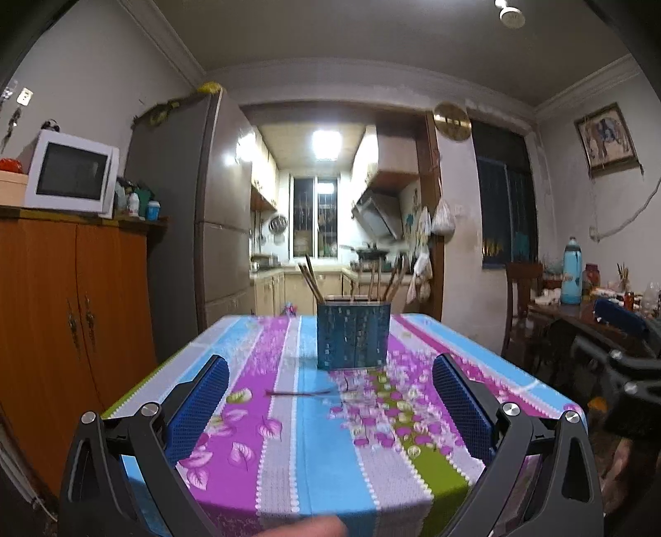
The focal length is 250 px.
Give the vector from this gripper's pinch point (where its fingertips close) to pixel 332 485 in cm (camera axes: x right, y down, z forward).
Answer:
(0.4, 17.8, 7.2)

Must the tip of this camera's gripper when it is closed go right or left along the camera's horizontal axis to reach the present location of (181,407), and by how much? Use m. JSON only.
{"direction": "left", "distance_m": 0.052}

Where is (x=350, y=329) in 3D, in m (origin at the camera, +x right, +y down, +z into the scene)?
(0.040, 0.093, 0.483)

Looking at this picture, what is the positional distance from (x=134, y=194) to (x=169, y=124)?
1.689 ft

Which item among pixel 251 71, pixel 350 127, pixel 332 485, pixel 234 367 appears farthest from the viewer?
pixel 350 127

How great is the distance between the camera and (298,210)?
3.87 meters

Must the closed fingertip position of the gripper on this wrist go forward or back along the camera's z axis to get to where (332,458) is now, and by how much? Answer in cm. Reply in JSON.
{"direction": "forward", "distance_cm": 11.6}

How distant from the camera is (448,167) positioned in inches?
63.70

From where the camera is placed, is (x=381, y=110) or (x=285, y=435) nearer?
(x=285, y=435)

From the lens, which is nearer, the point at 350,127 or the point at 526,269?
the point at 526,269

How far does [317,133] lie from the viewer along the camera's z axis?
2.52 meters

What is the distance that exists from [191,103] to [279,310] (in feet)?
7.83

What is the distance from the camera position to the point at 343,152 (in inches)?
120.37

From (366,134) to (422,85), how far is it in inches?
34.91

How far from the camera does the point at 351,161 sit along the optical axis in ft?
11.11

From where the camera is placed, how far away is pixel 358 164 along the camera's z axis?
2.83m

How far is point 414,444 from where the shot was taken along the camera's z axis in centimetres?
26.2

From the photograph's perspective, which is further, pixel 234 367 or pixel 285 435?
pixel 234 367

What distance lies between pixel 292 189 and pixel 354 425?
12.861 ft

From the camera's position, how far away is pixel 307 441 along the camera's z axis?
0.913 ft

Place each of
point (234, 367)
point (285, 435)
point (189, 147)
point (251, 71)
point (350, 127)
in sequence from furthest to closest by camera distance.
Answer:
point (350, 127) → point (251, 71) → point (189, 147) → point (234, 367) → point (285, 435)

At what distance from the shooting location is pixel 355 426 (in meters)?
0.31

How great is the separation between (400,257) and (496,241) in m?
0.89

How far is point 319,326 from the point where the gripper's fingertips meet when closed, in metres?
0.37

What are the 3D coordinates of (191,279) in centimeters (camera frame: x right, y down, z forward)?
(-59.5, -1.0, 98.5)

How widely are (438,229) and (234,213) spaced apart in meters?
1.29

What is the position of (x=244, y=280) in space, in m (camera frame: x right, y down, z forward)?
(-0.492, -0.006, 1.424)
